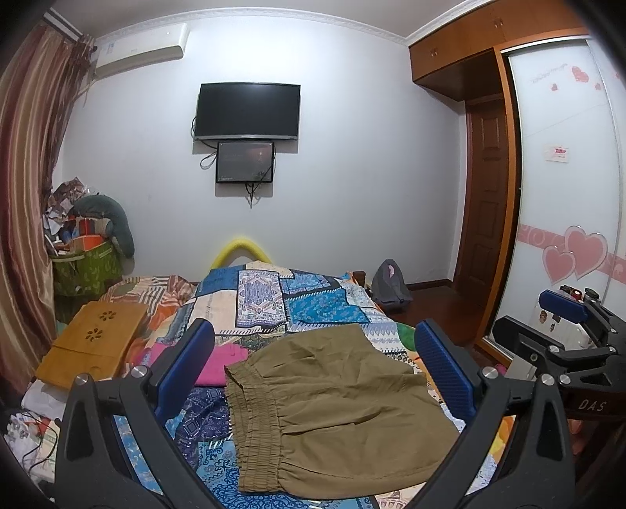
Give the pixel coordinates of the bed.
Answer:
(313,302)

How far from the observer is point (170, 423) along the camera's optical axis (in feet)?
0.94

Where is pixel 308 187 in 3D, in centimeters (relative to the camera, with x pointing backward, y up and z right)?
(-172.7, 47.5, -4.4)

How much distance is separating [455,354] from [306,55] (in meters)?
2.08

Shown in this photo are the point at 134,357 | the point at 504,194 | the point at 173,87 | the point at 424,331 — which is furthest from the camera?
the point at 504,194

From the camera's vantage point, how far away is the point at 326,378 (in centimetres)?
43.8

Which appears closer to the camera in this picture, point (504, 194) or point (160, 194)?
point (160, 194)

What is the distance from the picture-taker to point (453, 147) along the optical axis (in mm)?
1982

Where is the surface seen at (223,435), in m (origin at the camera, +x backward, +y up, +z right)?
(-0.292, -0.304, -0.149)

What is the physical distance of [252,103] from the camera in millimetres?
1390

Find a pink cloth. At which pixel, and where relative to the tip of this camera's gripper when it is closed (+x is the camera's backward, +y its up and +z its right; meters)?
(219, 362), offset (-0.376, -0.232, -0.228)

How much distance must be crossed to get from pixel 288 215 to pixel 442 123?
1.77 meters

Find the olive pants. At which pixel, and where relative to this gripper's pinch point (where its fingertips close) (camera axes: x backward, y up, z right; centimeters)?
[337, 411], offset (-18.6, -21.5, 3.6)

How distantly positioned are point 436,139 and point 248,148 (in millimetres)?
1723

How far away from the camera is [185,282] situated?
1.07 m

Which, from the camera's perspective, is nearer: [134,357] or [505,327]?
[505,327]

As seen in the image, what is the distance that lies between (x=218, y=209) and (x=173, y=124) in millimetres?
740

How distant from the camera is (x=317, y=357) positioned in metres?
0.50

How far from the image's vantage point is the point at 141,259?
149.9cm

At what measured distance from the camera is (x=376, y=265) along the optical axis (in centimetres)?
207.1
